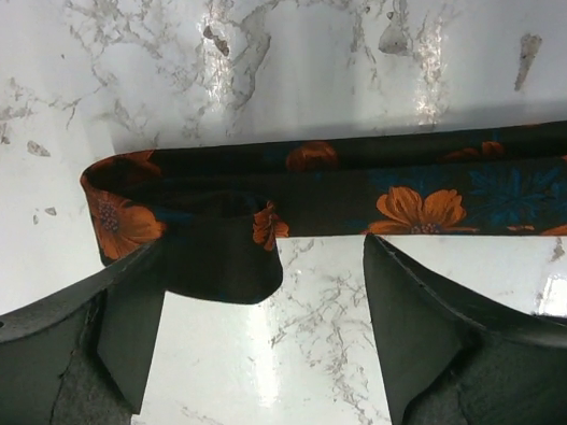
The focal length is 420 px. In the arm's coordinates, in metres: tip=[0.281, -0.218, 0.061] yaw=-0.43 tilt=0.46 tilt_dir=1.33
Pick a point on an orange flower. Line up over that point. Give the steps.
Orange flower: at (437, 214)
Where the gripper would land: (265, 245)
Gap right in the image ≈ 0.069 m
Gap up in the image ≈ -0.001 m
Image right, in the arm's axes = (cos(yaw), sin(yaw)) = (cos(-0.43), sin(-0.43)) = (0.909, -0.417)
Image up, in the arm's axes = (-sin(yaw), cos(yaw)) = (0.417, 0.909)
Move = gap right * image right + gap up * image up = 0.069 * (0.909, -0.417) + (-0.001) * (0.417, 0.909) = (0.062, -0.030) m
Goal = tip + move = (0.281, -0.218) + (0.062, -0.030) = (0.343, -0.248) m
Length of the move = sqrt(0.062^2 + (-0.030)^2) = 0.069 m
Lined up to begin with (within 0.02 m)? 0.069 >= 0.02, so no
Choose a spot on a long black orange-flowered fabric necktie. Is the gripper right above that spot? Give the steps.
Long black orange-flowered fabric necktie: at (216, 204)
Where the gripper would land: (265, 245)
Gap right in the image ≈ -0.021 m
Gap up in the image ≈ 0.006 m
Image right, in the arm's axes = (cos(yaw), sin(yaw)) = (cos(-0.43), sin(-0.43)) = (0.909, -0.417)
Image up, in the arm's axes = (-sin(yaw), cos(yaw)) = (0.417, 0.909)
Move = gap right * image right + gap up * image up = -0.021 * (0.909, -0.417) + 0.006 * (0.417, 0.909) = (-0.017, 0.014) m
Goal = tip + move = (0.281, -0.218) + (-0.017, 0.014) = (0.264, -0.204) m
Length of the move = sqrt((-0.017)^2 + 0.014^2) = 0.022 m
Lined up (within 0.02 m)? 0.022 >= 0.02, so no
